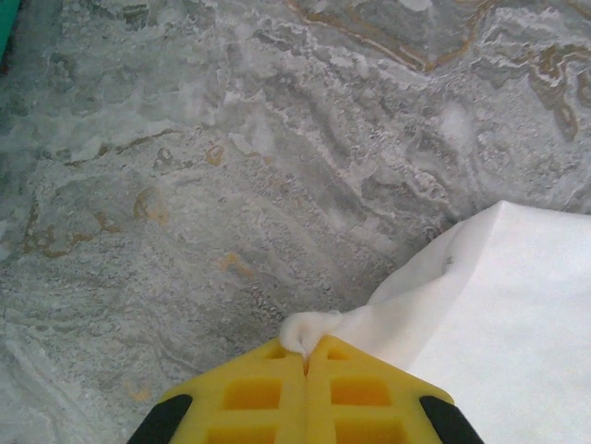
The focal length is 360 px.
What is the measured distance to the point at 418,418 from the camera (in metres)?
0.056

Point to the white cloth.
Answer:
[309, 327]

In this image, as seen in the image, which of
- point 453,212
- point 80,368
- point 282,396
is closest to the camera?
point 282,396

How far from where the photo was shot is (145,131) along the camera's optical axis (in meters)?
0.154

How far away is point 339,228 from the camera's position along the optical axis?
0.157 meters

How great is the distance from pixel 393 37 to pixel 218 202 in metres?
0.112

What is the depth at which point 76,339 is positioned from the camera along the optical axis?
0.142 m

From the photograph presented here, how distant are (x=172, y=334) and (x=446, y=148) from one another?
0.144m

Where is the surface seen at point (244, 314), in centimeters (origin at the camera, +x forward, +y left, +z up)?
(14.9, 2.3, -3.8)

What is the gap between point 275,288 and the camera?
0.152 meters

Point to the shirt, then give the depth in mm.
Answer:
(508, 315), 155 mm

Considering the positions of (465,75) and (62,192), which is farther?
(465,75)

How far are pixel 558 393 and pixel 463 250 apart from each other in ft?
0.246

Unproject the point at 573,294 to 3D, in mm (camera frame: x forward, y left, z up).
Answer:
(157, -120, -32)

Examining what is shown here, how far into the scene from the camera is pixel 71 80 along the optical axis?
15.3 centimetres

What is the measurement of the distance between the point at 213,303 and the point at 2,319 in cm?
8.2

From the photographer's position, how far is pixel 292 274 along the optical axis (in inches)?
6.02

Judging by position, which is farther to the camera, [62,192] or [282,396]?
[62,192]

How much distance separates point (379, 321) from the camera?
148 millimetres
